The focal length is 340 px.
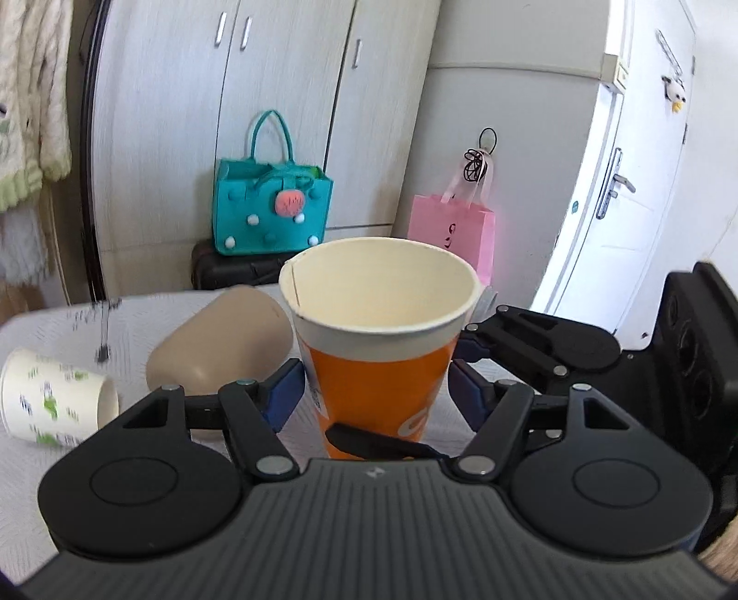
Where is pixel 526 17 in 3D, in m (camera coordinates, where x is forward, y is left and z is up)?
(0.708, -0.456, 0.796)

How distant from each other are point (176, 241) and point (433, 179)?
852 mm

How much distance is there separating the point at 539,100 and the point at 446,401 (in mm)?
851

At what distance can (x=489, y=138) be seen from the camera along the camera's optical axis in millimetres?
921

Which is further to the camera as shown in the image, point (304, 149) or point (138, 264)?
point (304, 149)

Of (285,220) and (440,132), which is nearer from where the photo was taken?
(285,220)

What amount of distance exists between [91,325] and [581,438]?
37.9 cm

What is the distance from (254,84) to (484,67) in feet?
2.281

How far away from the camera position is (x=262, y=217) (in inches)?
30.49

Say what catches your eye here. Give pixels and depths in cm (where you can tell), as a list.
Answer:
- pink bag (455, 231): 98.7 cm
- white printed paper cup (56, 402)
- beige cup (222, 342): 20.2 cm
- teal bag (272, 217): 79.3 cm

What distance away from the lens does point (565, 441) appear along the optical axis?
6.1 cm

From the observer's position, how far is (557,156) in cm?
74.2

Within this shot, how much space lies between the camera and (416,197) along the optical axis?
3.533 feet

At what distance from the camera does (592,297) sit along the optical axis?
1048 millimetres

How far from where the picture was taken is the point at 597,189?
757mm

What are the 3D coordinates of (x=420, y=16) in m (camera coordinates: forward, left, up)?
(0.916, -0.167, 0.932)

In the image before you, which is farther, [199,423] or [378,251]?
[378,251]

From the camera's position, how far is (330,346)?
0.120 m
